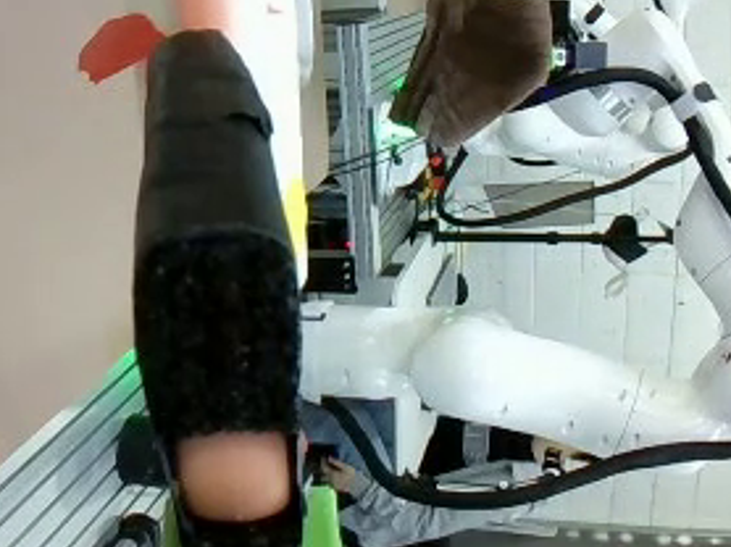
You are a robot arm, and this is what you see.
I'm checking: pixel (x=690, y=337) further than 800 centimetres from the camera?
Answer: no
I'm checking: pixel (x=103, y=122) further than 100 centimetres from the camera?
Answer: no
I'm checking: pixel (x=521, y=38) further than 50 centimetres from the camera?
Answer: yes
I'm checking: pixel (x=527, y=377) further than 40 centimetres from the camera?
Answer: yes
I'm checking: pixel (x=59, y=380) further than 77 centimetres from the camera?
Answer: no
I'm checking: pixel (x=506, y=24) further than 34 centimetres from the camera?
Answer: yes
